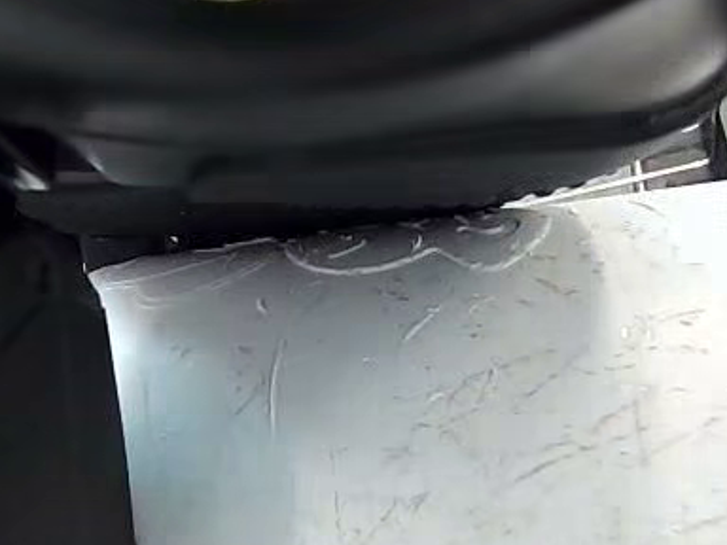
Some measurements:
If you measured from the camera, would point (281, 214) or point (286, 122) be closer? -> point (286, 122)
Depth of point (59, 205) from the viewer, in cm? Roughly is fine. -> 8 cm
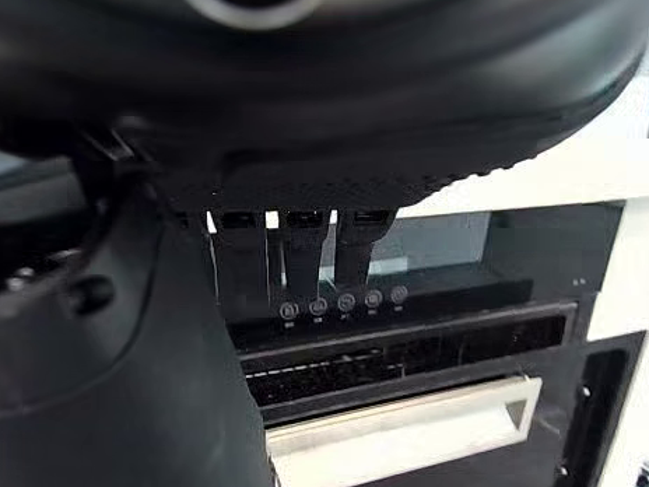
Depth of point (172, 170) from the viewer, in cm? Roughly is fine. -> 7 cm
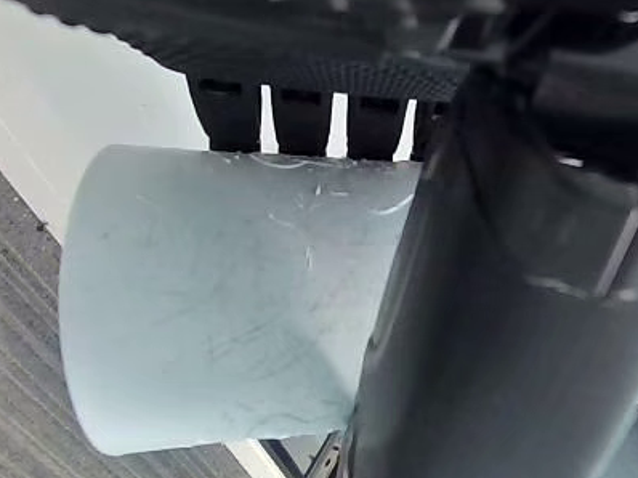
Depth of point (108, 297) from the viewer, in cm? Roughly is fine. -> 10 cm
